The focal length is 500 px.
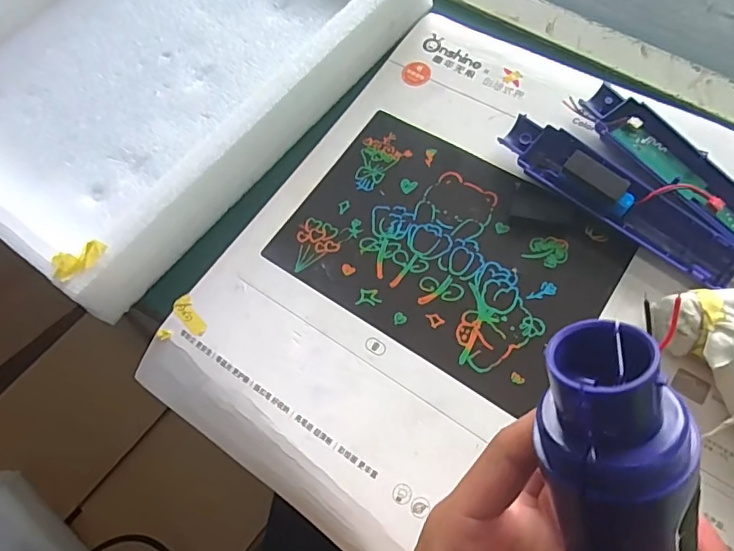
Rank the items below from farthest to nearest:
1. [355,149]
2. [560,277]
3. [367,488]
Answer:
[355,149] > [560,277] > [367,488]

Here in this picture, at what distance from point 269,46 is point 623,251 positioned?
12.22 inches

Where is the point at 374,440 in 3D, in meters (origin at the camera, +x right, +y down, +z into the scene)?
(0.005, 0.096, 0.296)

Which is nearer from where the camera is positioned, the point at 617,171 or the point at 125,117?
the point at 617,171

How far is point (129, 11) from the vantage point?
44.9cm

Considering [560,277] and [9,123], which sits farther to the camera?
[9,123]

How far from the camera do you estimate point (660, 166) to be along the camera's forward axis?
32.1 centimetres

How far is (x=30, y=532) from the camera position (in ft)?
2.030

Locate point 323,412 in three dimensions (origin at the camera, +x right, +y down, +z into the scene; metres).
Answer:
(-0.026, 0.083, 0.309)

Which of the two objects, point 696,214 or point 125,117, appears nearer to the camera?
point 696,214

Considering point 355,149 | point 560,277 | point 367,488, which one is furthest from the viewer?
point 355,149

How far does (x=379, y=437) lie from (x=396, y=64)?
0.946ft

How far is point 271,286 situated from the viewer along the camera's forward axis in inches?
13.71

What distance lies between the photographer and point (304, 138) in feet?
1.292

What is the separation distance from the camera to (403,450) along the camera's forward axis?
0.290m

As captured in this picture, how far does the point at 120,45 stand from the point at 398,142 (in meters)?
0.246

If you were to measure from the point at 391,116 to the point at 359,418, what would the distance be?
0.746ft

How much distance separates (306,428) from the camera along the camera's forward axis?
1.004 ft

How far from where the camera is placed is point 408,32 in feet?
1.373

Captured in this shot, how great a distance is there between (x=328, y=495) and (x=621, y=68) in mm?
372

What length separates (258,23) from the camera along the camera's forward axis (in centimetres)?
42.3

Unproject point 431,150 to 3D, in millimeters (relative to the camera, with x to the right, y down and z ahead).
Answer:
(48, -93, 371)

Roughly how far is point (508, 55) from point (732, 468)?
32.5cm
